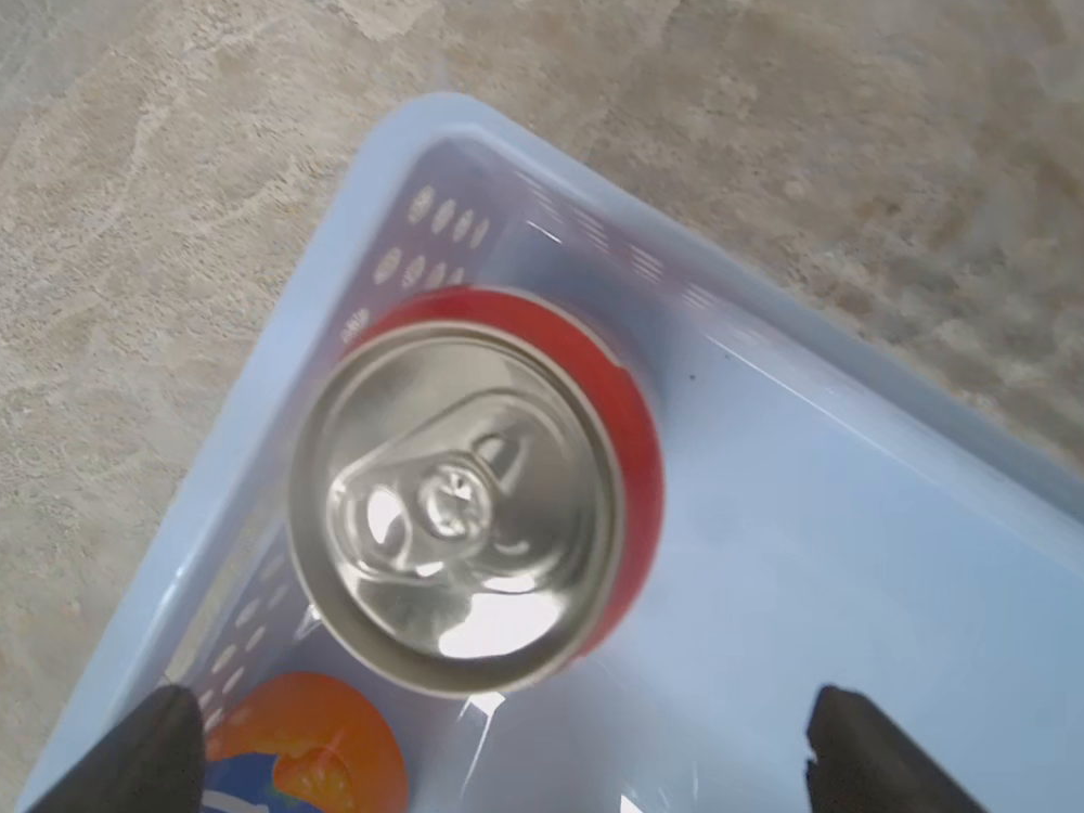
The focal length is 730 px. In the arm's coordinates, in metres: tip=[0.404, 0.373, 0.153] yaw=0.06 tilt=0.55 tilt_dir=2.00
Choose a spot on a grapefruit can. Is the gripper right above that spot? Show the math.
Grapefruit can: pixel (307, 788)
Going straight down, the gripper lands at: (531, 664)
Offset right in the image ~ -0.070 m
Offset up in the image ~ -0.062 m
Image right, in the arm's axes = (cos(yaw), sin(yaw)) = (cos(0.06), sin(0.06)) = (0.998, 0.060)
Image up, in the arm's axes = (-sin(yaw), cos(yaw)) = (-0.060, 0.998)
Move = offset right * image right + offset up * image up = -0.070 * (0.998, 0.060) + (-0.062) * (-0.060, 0.998) = (-0.066, -0.066) m
Target = tip + move = (0.404, 0.373) + (-0.066, -0.066) = (0.338, 0.307) m
Length of the move = sqrt((-0.066)**2 + (-0.066)**2) = 0.093 m
Lined up (within 0.02 m)? 0.093 >= 0.02, so no
